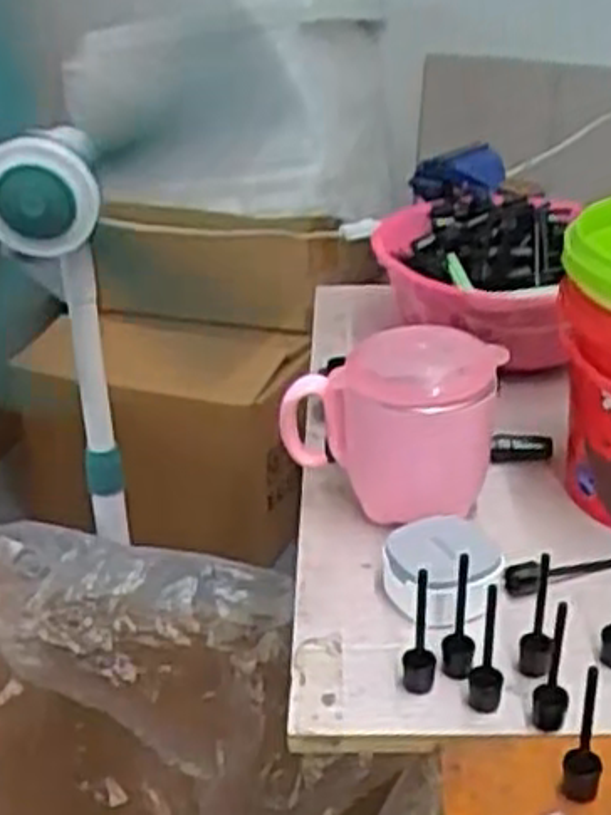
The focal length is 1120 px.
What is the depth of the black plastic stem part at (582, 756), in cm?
42.8
